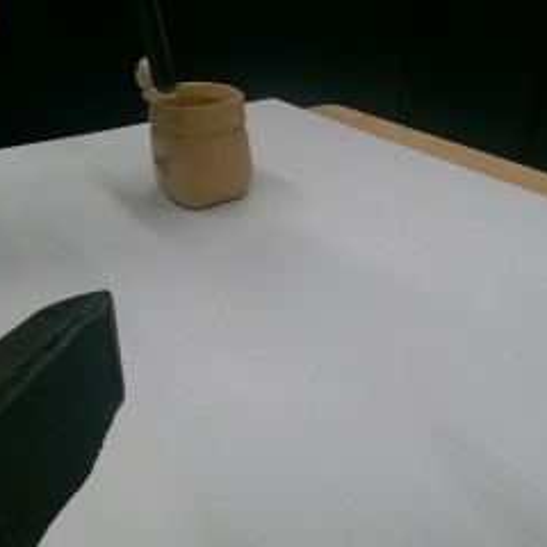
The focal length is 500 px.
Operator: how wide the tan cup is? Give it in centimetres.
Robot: roughly 6.9 centimetres
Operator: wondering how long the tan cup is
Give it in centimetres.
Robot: roughly 10.0 centimetres
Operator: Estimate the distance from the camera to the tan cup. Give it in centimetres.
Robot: roughly 35.2 centimetres
